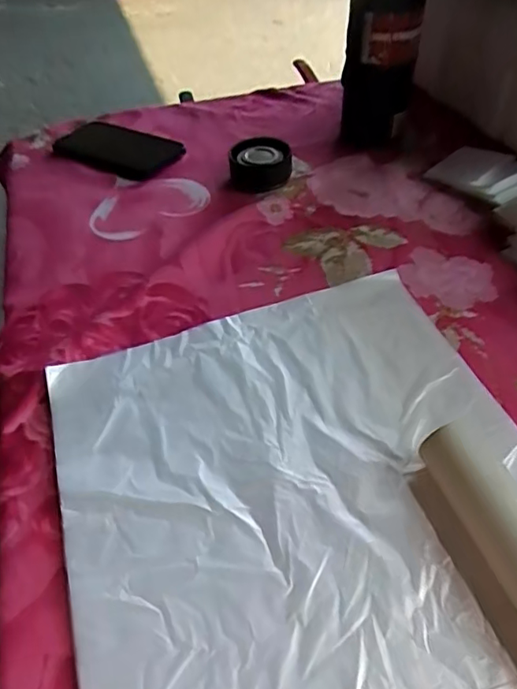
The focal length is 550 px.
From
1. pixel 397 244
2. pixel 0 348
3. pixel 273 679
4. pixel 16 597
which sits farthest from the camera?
pixel 397 244

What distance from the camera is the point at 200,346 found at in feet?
1.420

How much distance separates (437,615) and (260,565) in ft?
0.331

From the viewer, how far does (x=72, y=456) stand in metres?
0.371

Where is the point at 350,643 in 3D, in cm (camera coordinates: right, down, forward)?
(4.9, 15.8, 29.1)

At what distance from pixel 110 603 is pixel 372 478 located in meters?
0.175

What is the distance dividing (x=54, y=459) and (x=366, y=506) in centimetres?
21.0

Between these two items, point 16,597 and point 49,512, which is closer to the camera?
point 16,597

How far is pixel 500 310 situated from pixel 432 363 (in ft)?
0.310

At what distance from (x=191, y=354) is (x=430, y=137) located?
0.421m

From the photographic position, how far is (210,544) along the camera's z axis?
0.333 metres

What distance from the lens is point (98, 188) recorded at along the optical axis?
1.970ft

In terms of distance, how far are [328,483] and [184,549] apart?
99mm

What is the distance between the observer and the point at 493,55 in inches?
22.91

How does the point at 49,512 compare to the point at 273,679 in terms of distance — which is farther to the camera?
the point at 49,512

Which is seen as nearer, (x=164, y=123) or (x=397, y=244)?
(x=397, y=244)

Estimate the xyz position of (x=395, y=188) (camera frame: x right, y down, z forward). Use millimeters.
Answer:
(143, -164, 577)

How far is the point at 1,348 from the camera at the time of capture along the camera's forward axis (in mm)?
461

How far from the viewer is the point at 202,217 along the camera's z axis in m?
0.559

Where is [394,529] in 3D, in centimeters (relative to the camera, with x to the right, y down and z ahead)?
(8.3, 11.2, 33.5)

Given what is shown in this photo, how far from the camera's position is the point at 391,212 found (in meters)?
0.557

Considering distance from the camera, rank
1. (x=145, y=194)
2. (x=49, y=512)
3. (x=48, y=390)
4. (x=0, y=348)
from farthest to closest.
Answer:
(x=145, y=194) → (x=0, y=348) → (x=48, y=390) → (x=49, y=512)

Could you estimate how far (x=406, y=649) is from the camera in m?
0.289
